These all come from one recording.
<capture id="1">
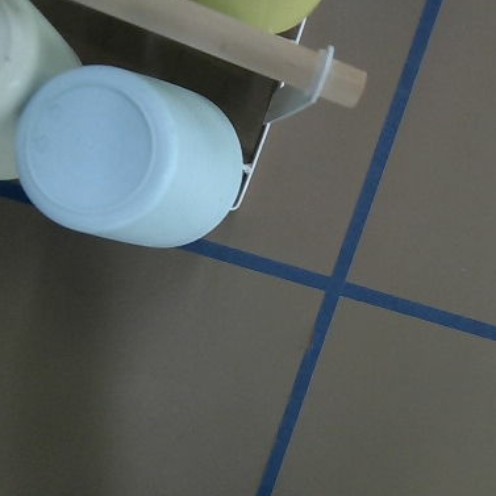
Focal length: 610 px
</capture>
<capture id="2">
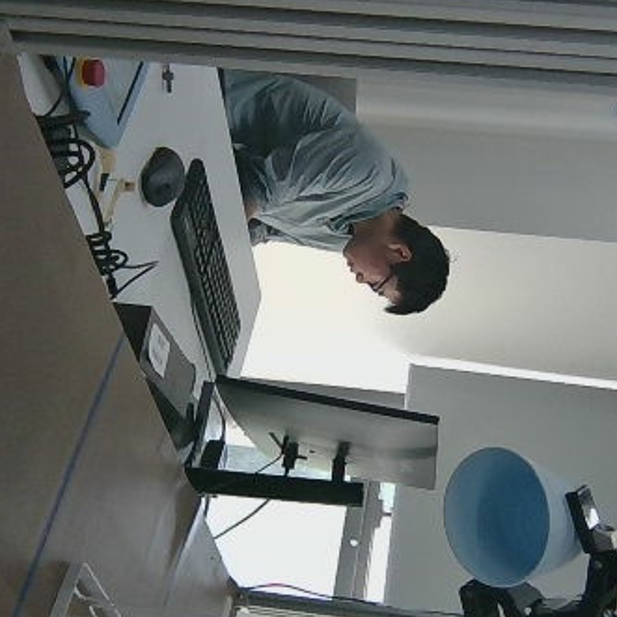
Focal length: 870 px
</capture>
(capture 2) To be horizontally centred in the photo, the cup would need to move left.
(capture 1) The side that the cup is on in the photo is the left.
